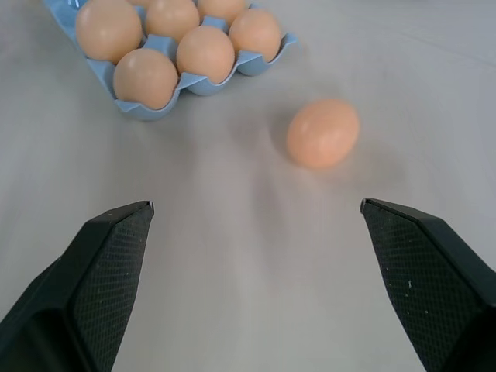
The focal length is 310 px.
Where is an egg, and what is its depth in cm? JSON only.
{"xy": [324, 129], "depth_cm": 19.0}
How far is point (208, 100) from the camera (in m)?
0.242
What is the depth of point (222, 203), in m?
0.187
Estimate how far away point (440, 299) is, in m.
0.064
